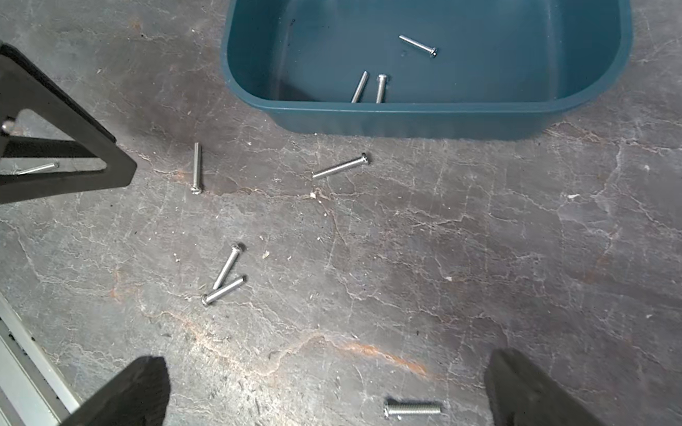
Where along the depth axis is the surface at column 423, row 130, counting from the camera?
About 23.7 cm from the camera.
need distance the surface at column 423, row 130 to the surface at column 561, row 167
About 9.7 cm, straight-line.
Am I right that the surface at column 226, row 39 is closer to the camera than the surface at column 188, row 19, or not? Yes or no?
Yes
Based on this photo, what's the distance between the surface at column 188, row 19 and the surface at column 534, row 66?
Close to 32.1 cm.
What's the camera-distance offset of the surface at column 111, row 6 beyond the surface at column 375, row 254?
By about 10.9 cm.
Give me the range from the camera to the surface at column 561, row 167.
Depth: 24.2 cm.
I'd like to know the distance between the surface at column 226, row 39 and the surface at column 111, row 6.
Somewhere around 23.7 cm.
